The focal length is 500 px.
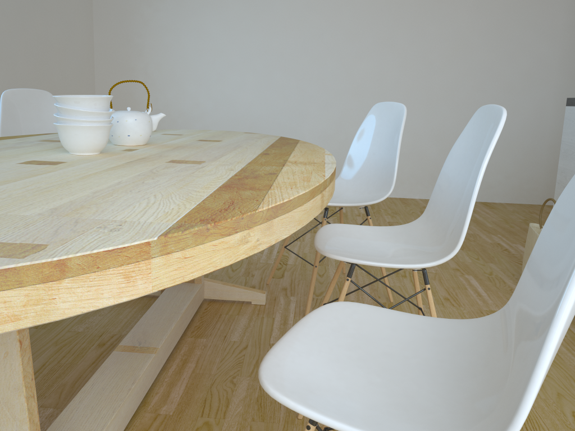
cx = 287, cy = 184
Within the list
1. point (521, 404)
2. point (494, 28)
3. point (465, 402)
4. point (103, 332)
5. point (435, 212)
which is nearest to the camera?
point (521, 404)

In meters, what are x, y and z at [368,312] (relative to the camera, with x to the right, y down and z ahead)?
(0.17, 0.26, 1.01)

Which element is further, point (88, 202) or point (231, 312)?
point (231, 312)

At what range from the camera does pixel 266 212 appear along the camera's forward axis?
77 cm

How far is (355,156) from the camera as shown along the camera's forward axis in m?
2.46

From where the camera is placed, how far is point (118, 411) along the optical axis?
4.18 ft

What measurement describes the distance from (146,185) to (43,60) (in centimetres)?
357

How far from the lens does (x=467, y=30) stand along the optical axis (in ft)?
14.7

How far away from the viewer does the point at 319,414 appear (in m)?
0.67

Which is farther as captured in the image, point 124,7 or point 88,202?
point 124,7

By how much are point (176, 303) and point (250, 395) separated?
555mm

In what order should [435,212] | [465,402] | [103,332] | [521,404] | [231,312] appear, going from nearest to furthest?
[521,404], [465,402], [435,212], [103,332], [231,312]

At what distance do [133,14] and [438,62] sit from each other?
2.88 meters

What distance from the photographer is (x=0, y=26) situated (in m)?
3.38

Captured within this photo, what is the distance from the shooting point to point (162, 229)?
62 centimetres

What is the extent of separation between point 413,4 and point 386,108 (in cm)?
258

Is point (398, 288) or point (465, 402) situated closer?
point (465, 402)

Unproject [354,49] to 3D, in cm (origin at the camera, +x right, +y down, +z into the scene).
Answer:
(62, -124, 458)

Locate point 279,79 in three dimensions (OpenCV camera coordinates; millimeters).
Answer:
(-77, -986, 4677)

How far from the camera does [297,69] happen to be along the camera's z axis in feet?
15.3

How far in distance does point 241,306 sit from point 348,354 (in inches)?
52.7

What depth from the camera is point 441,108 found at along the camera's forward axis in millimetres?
4615

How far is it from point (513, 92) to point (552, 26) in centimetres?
65
